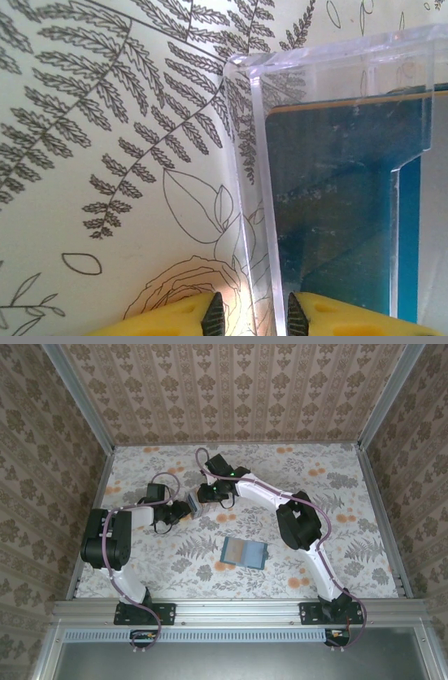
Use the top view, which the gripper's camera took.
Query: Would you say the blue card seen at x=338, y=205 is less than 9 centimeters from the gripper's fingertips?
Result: Yes
